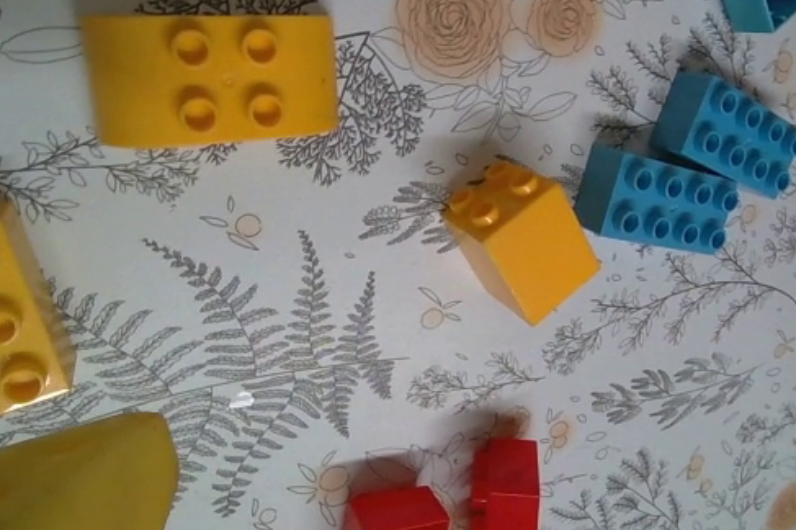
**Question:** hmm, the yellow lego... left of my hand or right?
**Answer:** Should be right.

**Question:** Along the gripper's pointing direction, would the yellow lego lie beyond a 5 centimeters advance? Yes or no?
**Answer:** Yes

